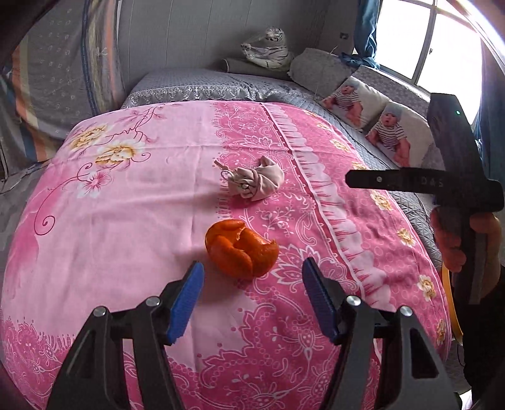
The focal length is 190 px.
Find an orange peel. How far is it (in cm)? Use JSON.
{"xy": [241, 250], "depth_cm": 15.5}
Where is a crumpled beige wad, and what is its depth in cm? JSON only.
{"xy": [256, 182], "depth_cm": 23.2}
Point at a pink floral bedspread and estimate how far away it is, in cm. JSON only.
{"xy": [126, 221], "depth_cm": 19.1}
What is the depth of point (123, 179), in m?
0.228
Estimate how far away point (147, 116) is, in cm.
35.1
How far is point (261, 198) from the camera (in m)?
0.248
